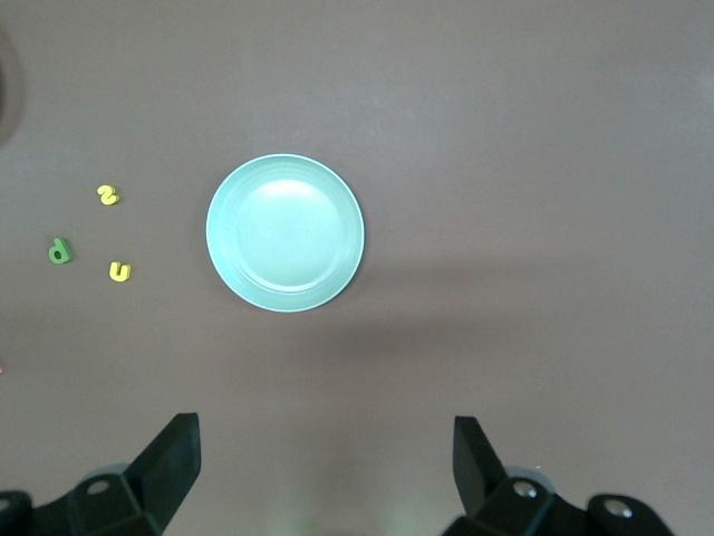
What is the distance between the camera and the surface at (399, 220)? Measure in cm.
55.6 centimeters

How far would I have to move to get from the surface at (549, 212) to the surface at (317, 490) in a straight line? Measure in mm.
506 millimeters

